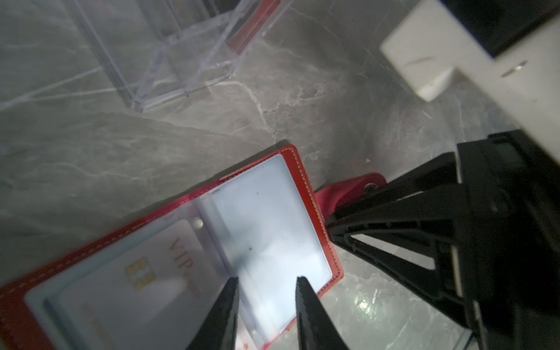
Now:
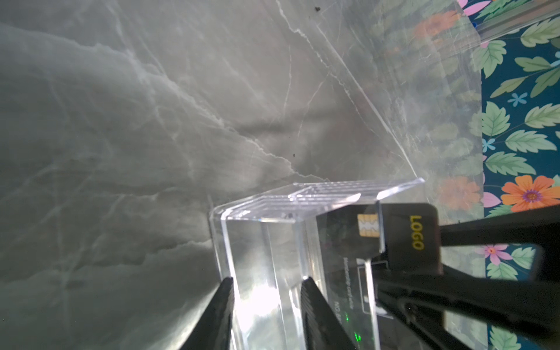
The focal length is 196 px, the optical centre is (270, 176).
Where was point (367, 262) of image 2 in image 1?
moved
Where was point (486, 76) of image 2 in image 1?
out of view
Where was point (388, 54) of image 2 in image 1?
out of view
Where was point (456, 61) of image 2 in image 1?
out of view
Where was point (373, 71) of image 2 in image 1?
out of view
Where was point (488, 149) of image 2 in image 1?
out of view
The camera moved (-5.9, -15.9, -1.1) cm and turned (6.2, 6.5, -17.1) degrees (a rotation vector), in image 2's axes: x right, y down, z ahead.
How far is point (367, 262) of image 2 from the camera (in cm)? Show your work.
Match in image 1: it moved, so can't triangulate
Estimated depth ≈ 10.0 cm
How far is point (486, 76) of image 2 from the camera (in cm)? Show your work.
Match in image 1: out of view, so can't triangulate
Estimated depth ≈ 47.6 cm
